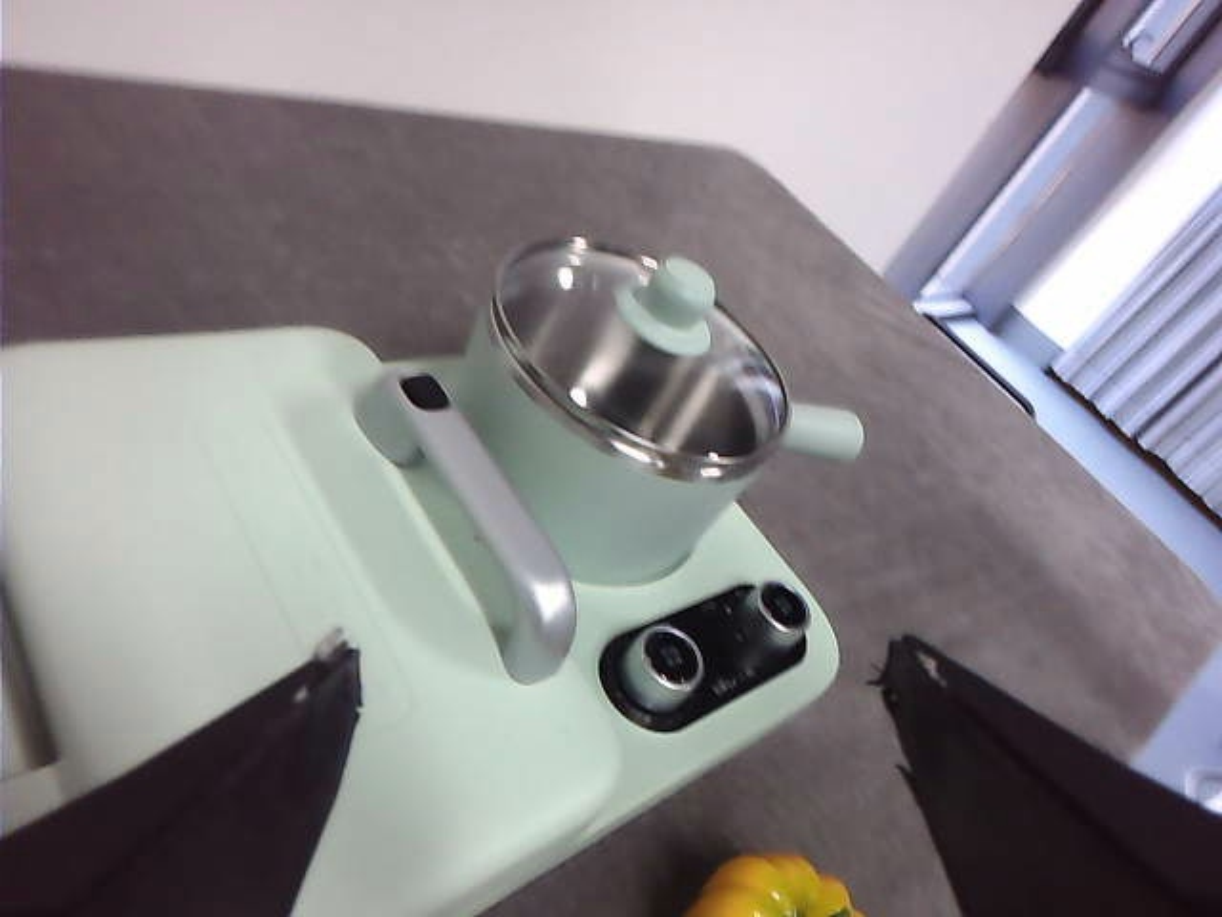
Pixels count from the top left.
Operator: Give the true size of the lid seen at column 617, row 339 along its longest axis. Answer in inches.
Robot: Somewhere around 6.1 inches.
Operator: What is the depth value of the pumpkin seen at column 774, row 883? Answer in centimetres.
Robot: I'd say 35.9 centimetres.
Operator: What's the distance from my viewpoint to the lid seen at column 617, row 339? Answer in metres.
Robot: About 0.392 metres from the camera.
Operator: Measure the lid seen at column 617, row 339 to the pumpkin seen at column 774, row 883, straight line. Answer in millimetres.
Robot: ~241 millimetres
